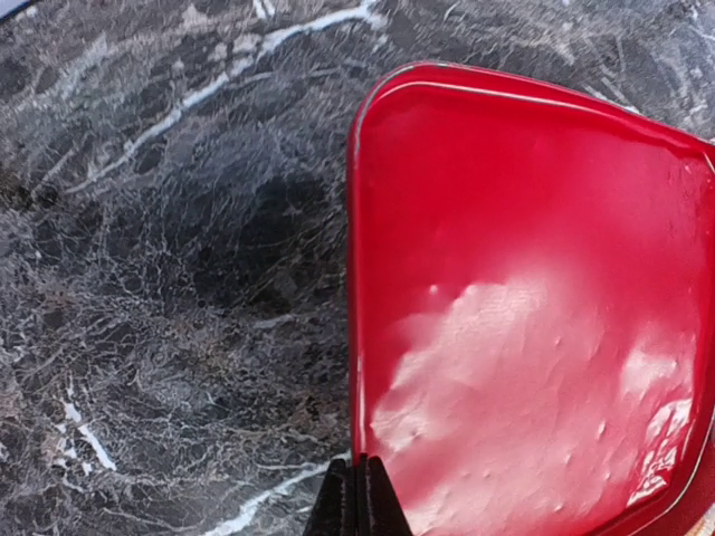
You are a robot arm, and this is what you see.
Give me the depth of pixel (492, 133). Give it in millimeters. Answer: around 158mm
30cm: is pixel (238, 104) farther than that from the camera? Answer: no
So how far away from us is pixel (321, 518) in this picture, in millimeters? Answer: around 64mm
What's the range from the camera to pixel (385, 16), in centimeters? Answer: around 16.9cm
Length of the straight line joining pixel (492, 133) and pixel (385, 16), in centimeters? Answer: around 8.4cm
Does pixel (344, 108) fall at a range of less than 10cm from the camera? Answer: no
